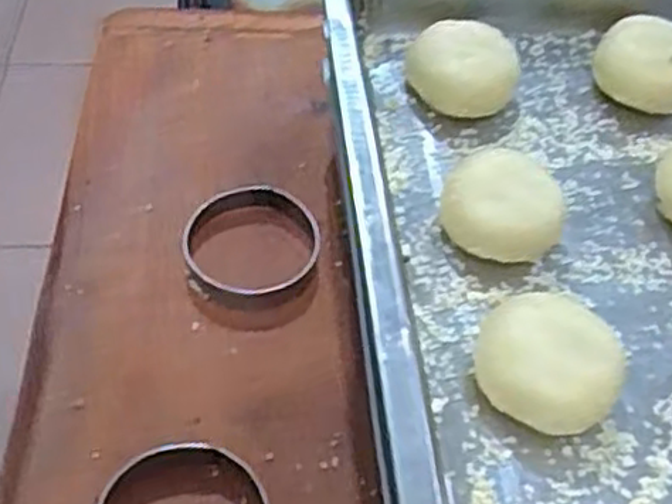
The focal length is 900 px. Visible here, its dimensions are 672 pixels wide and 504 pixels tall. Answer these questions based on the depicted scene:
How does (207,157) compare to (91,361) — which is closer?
(91,361)

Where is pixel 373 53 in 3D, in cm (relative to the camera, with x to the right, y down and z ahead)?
(2.0, -10.4, 46.5)

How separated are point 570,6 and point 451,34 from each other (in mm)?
95

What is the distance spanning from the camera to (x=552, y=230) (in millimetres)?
386

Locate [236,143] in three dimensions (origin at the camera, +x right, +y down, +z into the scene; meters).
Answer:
(-0.058, -0.063, 0.518)

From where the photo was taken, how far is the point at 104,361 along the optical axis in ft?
1.36

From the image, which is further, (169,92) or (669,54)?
(169,92)

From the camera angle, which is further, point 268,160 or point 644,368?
point 268,160

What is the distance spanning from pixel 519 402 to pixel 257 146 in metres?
0.24

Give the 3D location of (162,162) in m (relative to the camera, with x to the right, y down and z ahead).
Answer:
(-0.097, -0.050, 0.498)

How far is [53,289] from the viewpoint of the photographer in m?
0.44

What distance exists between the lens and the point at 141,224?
18.45 inches

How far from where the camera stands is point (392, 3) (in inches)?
18.31

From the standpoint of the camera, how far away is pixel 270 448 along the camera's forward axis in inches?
15.47

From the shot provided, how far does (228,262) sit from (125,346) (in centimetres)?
6.8

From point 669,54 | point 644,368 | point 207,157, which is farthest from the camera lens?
point 207,157

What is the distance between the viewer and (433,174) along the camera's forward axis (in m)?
0.42

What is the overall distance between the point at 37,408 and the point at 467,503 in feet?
0.63

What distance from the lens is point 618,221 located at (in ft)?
1.36

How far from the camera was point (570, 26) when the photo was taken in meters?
0.49

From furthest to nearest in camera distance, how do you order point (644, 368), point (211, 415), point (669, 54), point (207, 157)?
point (207, 157) > point (669, 54) > point (211, 415) > point (644, 368)

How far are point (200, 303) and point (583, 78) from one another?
22.9 cm

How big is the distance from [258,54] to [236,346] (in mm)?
221
